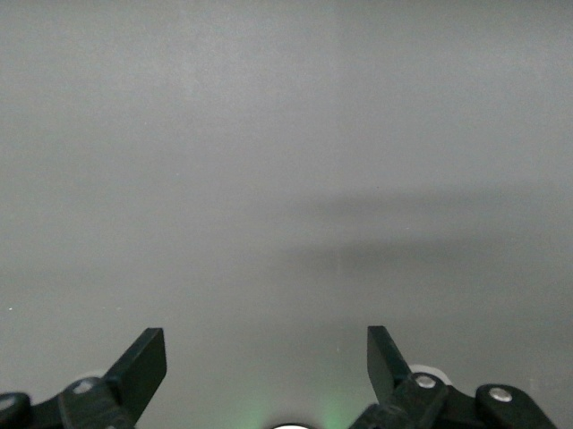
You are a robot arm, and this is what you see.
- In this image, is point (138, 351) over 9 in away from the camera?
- no
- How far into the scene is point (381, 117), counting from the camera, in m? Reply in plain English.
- In this image, the depth of point (381, 117) is roughly 0.510 m.
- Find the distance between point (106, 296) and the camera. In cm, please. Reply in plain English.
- Relative to the camera, point (106, 296) sits at a depth of 59.6 cm.
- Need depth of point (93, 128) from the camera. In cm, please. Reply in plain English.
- Point (93, 128) is at a depth of 51.9 cm.
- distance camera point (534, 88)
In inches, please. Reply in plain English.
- In camera coordinates, point (534, 88) has a depth of 19.6 in.
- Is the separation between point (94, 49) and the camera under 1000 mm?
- yes
